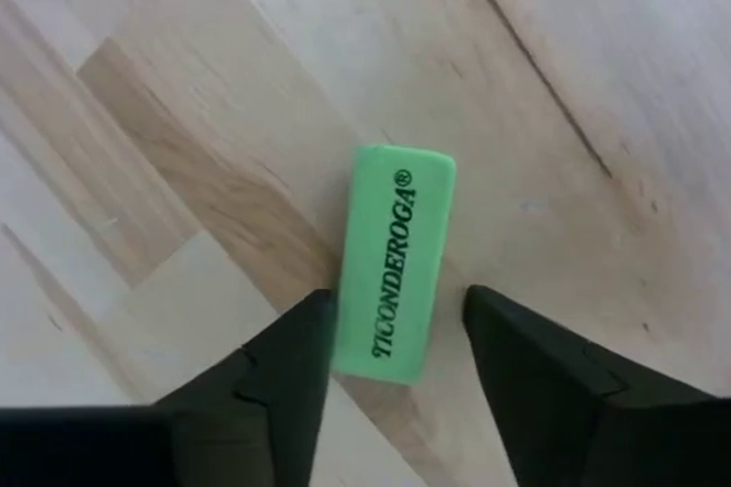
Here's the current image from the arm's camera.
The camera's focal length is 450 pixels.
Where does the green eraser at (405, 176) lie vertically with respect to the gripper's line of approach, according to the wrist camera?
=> 3.4 centimeters up
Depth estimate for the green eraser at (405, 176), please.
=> about 9.4 centimeters
